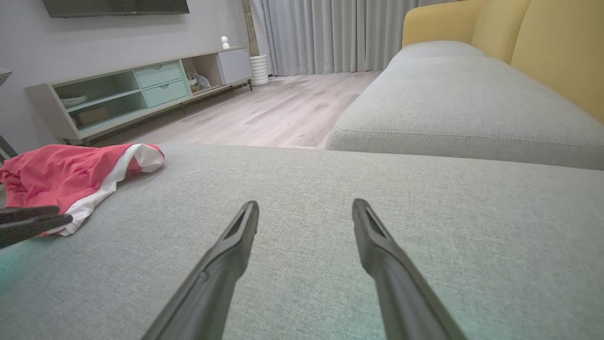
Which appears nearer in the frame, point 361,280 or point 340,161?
point 361,280

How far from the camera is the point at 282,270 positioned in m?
0.17

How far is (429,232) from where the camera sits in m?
0.18

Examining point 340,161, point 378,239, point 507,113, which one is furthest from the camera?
point 507,113

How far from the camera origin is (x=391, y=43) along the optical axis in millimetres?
2947

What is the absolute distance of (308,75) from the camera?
3.43 metres

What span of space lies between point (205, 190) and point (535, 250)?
30.5cm

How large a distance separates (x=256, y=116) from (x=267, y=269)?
6.261 ft

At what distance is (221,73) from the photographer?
2.42 metres

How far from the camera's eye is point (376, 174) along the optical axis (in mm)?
268

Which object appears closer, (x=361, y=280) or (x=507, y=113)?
(x=361, y=280)

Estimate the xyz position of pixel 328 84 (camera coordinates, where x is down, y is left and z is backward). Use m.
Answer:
(-1.210, -0.297, -2.697)

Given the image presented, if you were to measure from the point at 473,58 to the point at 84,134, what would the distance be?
2.29 metres

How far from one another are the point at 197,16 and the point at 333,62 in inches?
71.13

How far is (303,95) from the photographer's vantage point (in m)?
2.36

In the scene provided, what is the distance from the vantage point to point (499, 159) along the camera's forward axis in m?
0.41

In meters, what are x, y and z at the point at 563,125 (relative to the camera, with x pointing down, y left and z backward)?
(-0.116, -0.475, -0.399)

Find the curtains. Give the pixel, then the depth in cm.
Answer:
(331, 35), 316.4 cm
